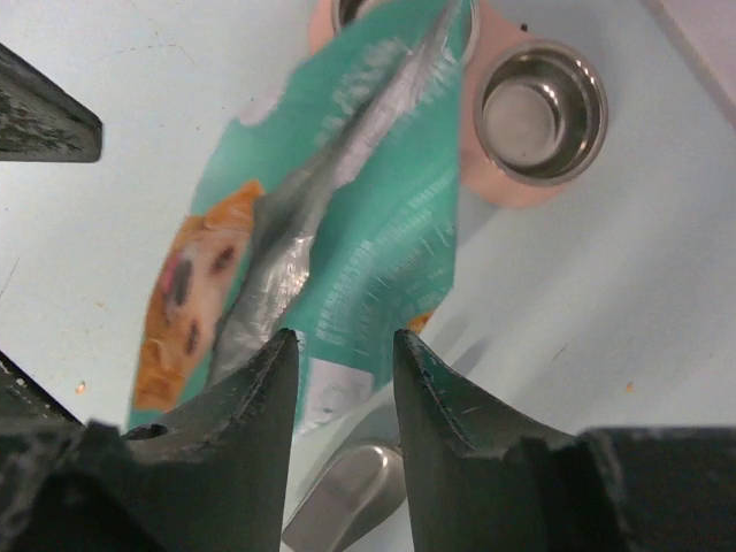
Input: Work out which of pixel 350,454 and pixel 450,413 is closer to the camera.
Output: pixel 450,413
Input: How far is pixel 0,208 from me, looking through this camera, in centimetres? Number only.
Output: 42.6
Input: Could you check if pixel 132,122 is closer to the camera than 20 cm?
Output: No.
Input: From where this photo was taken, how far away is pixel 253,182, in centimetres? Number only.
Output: 23.0
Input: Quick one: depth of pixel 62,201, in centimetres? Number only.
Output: 43.6
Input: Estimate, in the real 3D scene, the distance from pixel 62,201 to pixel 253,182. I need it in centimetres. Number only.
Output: 30.6
